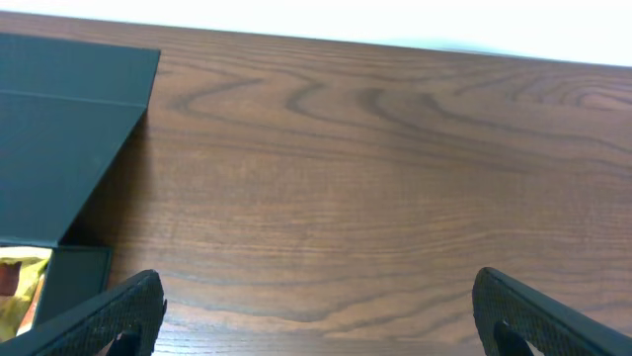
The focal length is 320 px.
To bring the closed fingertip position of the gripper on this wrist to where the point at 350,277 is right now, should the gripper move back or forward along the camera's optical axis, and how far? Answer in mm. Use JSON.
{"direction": "forward", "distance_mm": 250}

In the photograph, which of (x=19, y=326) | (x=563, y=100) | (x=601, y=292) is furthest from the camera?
(x=563, y=100)

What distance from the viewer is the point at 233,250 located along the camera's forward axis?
344 millimetres

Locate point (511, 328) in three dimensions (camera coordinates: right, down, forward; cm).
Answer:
(4.7, 3.6, 7.6)

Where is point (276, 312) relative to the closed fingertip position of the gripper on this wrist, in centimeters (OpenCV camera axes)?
(-3.7, 10.7, 23.7)

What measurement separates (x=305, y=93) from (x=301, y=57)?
5.0 cm

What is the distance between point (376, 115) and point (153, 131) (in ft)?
0.872

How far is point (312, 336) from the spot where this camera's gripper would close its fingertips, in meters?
0.267

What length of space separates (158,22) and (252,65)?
0.138 meters

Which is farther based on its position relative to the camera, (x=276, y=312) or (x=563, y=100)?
(x=563, y=100)

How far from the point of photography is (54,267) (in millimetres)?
258

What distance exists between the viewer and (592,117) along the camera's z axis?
0.412m

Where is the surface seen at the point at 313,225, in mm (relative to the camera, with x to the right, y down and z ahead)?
(1, 55, 356)

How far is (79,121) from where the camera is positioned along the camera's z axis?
0.353 metres

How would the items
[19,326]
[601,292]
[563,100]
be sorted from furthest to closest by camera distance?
1. [563,100]
2. [601,292]
3. [19,326]

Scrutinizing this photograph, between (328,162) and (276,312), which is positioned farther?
(328,162)

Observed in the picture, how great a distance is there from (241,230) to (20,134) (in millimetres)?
253

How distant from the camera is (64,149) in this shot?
324 millimetres

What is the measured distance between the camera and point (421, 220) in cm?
36.5

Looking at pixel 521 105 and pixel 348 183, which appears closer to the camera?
pixel 348 183

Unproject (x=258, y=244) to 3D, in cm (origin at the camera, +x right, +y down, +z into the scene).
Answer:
(-5.9, 7.4, 34.7)

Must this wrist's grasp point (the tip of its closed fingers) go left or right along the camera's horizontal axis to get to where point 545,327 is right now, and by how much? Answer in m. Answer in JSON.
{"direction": "right", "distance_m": 0.048}

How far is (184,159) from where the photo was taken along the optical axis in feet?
1.199

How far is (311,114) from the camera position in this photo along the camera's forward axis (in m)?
0.389

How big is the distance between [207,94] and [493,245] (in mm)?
378

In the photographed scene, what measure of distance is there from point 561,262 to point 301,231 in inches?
11.77

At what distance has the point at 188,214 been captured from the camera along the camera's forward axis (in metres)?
0.351
